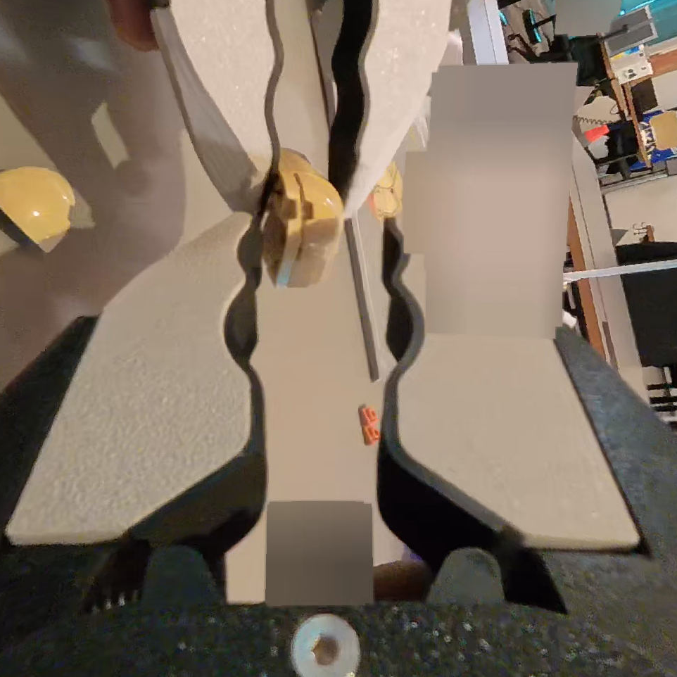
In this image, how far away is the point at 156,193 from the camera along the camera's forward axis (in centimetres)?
18.2

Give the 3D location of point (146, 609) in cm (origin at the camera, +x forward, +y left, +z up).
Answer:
(5.6, 1.8, -2.4)

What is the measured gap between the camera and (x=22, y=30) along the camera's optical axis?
14.7cm

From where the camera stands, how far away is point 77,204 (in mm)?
157

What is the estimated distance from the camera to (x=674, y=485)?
7.3 cm

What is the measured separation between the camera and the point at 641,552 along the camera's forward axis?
2.64 inches

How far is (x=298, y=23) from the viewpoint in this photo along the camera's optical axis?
10.68 inches

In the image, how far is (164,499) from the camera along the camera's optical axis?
69 millimetres

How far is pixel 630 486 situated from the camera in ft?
0.24

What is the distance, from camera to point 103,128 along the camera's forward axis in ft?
0.55
